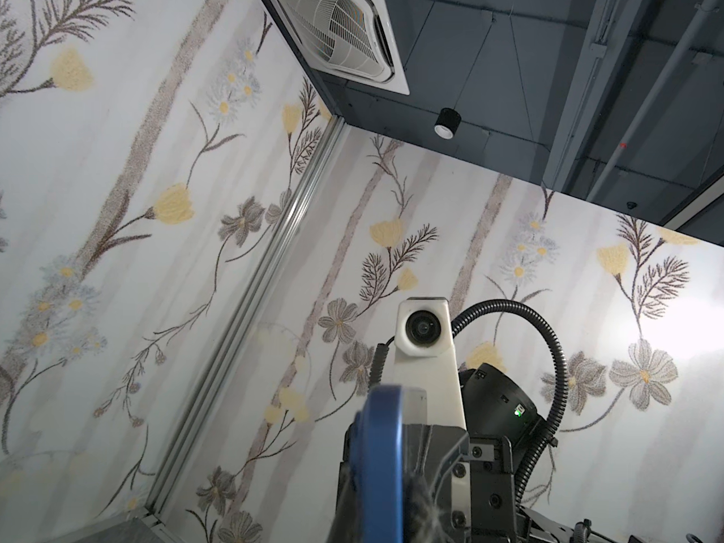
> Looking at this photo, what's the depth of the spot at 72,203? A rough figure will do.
55 centimetres.
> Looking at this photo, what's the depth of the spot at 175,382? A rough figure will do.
84 centimetres.
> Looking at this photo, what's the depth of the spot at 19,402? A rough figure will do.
59 centimetres.
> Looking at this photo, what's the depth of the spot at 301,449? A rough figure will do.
82 centimetres.
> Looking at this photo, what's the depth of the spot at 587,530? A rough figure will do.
33 centimetres.
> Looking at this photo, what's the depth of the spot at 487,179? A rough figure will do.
82 centimetres.
